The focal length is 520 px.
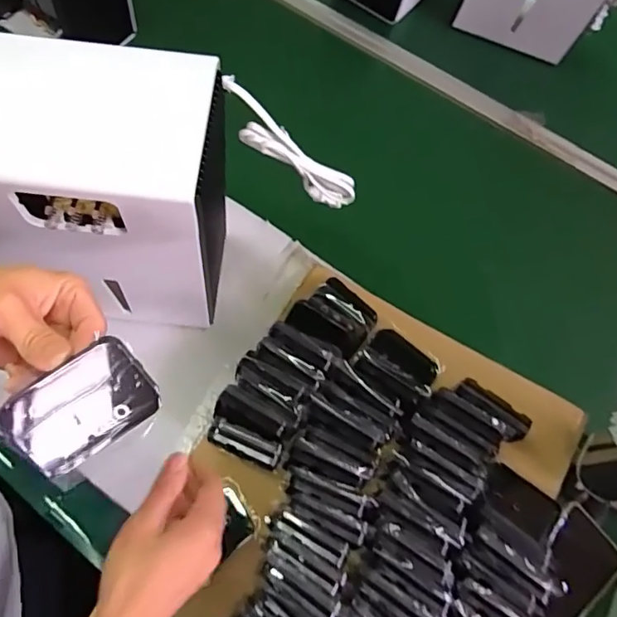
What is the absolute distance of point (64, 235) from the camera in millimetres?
430

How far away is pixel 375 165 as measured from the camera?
0.984m

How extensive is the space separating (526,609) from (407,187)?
652 millimetres

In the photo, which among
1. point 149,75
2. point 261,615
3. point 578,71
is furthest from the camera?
point 578,71

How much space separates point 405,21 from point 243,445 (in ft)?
2.715

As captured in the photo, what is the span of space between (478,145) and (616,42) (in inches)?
18.11

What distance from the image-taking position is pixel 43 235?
0.433 m

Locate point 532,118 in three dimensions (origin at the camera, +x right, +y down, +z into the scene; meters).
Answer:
(0.383, -0.332, 0.893)

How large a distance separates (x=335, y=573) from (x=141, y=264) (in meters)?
0.360

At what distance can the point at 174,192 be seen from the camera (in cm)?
36.3

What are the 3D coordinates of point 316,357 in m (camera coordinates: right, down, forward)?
(0.006, 0.052, 0.635)

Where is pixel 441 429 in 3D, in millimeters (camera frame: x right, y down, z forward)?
(144, 128, 628)

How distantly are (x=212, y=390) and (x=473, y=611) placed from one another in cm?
35.0

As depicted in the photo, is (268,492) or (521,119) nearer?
(268,492)

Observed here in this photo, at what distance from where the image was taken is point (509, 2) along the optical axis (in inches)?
34.36

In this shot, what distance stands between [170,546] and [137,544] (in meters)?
0.025

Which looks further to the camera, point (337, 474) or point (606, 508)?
point (606, 508)

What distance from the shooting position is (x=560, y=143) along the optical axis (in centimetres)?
88.0

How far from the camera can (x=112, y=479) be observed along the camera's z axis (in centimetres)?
62.5

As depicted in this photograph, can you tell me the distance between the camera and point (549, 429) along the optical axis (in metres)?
0.678

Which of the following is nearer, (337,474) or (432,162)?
(337,474)

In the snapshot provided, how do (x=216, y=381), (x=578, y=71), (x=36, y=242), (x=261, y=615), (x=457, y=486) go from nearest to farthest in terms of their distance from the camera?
(x=36, y=242), (x=261, y=615), (x=457, y=486), (x=216, y=381), (x=578, y=71)

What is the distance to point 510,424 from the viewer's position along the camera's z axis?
0.627 meters
